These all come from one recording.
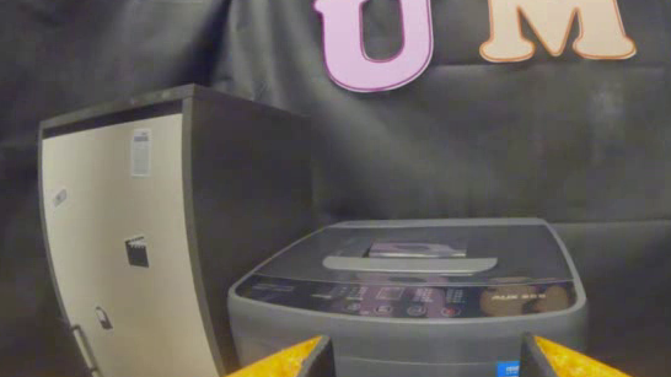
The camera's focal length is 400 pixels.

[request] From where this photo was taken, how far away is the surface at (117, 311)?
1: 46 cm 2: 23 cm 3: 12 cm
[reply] 1: 46 cm
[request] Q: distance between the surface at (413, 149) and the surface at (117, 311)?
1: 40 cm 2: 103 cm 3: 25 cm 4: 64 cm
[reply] 4: 64 cm
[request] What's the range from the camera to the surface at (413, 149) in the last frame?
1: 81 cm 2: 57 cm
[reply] 1: 81 cm
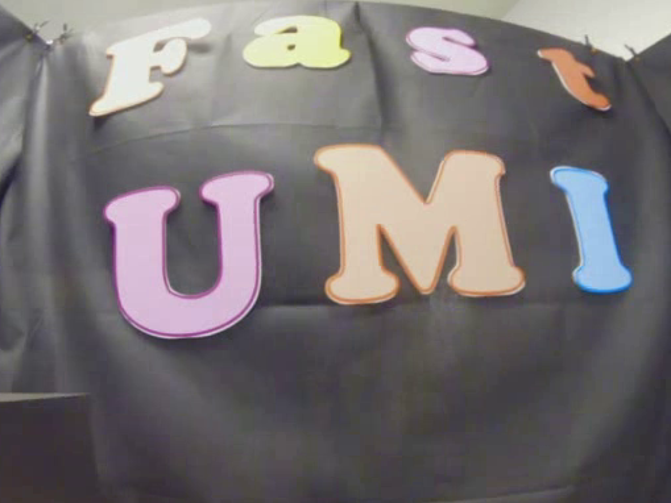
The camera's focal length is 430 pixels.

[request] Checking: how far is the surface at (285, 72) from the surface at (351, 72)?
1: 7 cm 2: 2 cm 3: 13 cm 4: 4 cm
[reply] 3: 13 cm
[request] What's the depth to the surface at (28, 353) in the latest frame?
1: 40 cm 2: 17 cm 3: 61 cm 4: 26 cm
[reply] 3: 61 cm
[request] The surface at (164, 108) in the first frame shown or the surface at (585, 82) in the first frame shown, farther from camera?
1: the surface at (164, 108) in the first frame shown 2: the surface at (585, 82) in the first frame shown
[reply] 2: the surface at (585, 82) in the first frame shown
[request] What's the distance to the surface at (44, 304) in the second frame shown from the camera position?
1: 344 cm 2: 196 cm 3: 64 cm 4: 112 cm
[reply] 3: 64 cm
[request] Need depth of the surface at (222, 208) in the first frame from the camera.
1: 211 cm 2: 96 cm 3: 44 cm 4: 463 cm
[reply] 3: 44 cm
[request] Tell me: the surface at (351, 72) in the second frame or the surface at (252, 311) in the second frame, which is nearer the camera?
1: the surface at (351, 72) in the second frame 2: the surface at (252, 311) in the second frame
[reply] 2: the surface at (252, 311) in the second frame
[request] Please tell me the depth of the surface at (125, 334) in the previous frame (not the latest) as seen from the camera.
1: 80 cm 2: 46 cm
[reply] 2: 46 cm
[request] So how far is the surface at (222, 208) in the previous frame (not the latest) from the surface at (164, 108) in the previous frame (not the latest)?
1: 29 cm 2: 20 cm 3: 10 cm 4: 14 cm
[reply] 4: 14 cm
